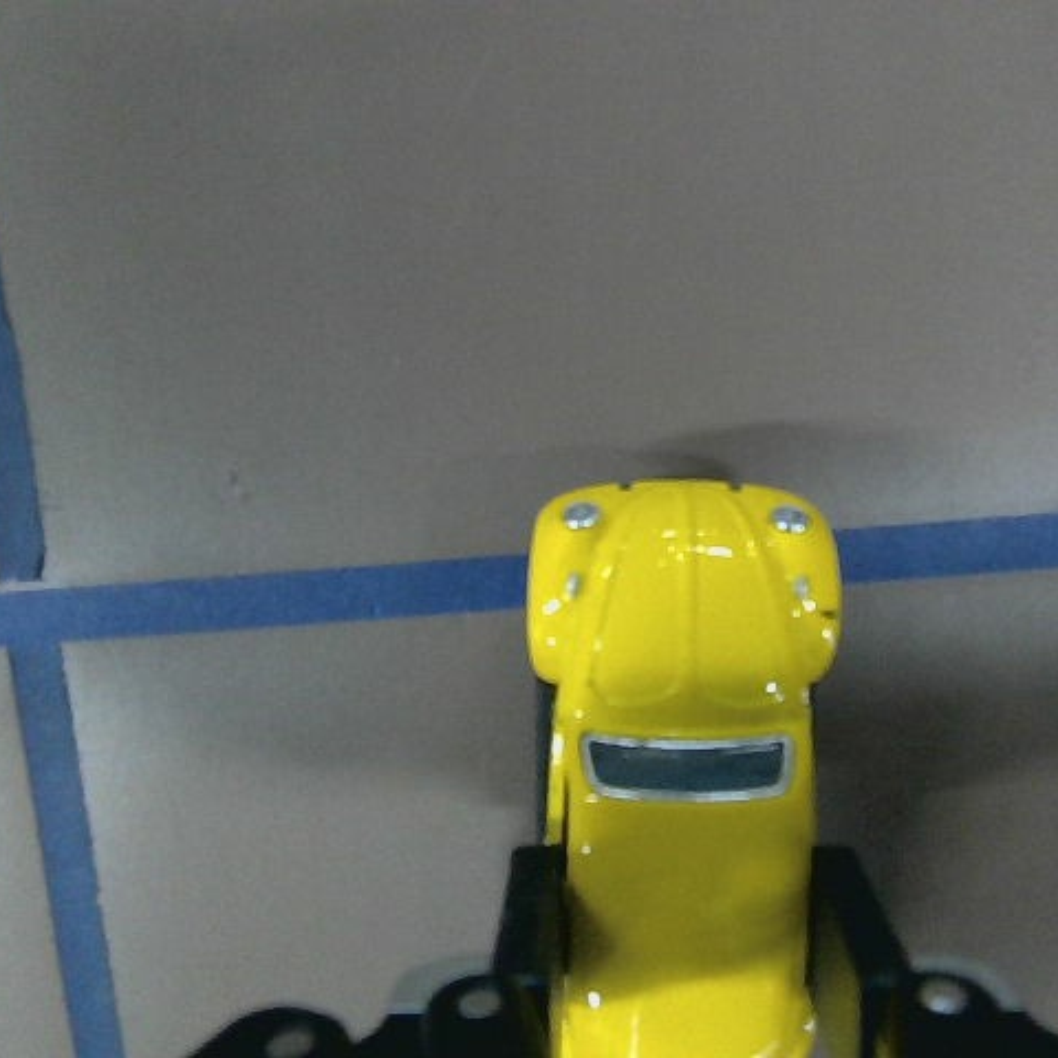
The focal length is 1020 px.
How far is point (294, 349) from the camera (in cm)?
18.4
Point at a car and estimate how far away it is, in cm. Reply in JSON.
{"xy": [684, 607], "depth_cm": 14.8}
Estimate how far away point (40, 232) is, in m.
0.18
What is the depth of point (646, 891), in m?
0.14
